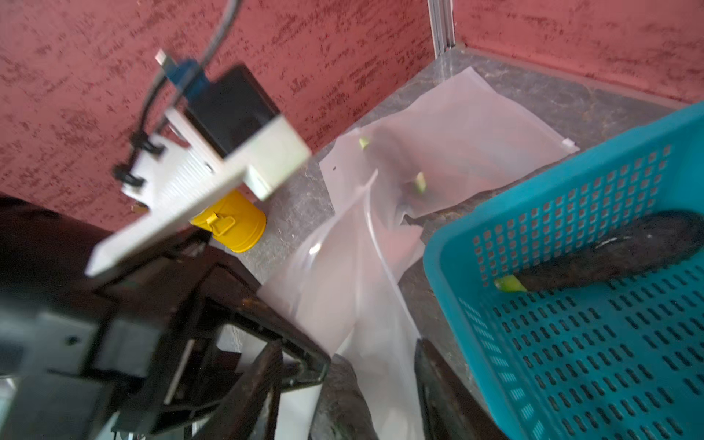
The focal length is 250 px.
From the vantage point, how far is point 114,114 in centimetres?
41.7

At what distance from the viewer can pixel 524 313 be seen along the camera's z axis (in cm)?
24.9

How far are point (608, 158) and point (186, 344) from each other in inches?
11.86

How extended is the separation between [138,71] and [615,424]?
0.690 meters

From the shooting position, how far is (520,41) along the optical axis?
44.4 centimetres

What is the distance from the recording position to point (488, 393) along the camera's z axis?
0.499 feet

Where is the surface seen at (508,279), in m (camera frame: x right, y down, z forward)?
(0.160, 0.059, 0.245)

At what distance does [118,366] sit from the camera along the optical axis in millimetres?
74

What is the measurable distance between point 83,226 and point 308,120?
1.654ft

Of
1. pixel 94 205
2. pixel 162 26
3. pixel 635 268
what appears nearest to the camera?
pixel 635 268

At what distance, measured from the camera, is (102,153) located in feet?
1.451

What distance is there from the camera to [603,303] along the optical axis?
228mm

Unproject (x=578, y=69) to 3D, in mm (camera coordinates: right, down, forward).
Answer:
(366, -215, 389)

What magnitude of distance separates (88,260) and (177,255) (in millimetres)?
30

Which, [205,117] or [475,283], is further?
[475,283]

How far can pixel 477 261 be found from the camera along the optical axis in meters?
0.236
